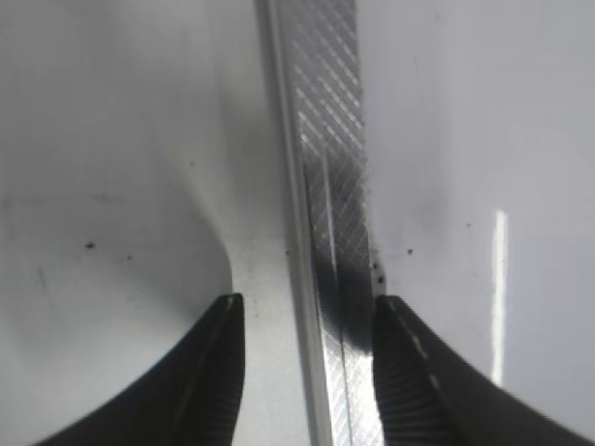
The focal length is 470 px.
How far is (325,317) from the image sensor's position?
0.406 ft

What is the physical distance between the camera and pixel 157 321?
0.388 feet

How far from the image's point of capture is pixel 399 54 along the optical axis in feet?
0.355

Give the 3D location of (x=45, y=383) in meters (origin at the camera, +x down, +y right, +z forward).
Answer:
(0.039, -0.062, 0.118)

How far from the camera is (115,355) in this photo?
4.69 inches

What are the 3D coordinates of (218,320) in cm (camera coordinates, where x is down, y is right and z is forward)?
(2.1, -1.7, 10.1)

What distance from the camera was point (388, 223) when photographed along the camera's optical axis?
12.2 cm

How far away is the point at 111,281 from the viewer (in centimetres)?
11.3

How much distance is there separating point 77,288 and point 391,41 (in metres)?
0.092

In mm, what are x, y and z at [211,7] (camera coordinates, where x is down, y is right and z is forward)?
(-45, -18, 98)

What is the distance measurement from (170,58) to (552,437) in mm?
94

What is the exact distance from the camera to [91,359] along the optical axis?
0.118m

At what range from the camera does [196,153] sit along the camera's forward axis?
0.107m

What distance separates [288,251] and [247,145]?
0.094ft

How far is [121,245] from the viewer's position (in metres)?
0.110

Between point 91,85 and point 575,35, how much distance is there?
113mm

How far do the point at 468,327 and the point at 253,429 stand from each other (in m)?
0.067
